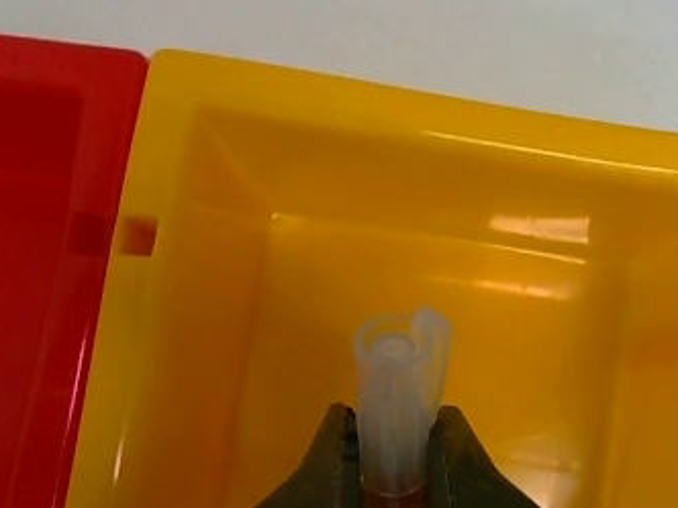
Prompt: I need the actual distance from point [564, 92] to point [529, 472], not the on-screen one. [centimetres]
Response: 10.4 centimetres

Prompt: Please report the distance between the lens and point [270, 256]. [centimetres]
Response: 21.3 centimetres

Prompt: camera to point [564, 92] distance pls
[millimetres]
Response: 222 millimetres

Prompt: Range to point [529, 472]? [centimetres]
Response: 20.1 centimetres

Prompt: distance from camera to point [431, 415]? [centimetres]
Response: 12.6 centimetres

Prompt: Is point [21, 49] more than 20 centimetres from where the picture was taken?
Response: no

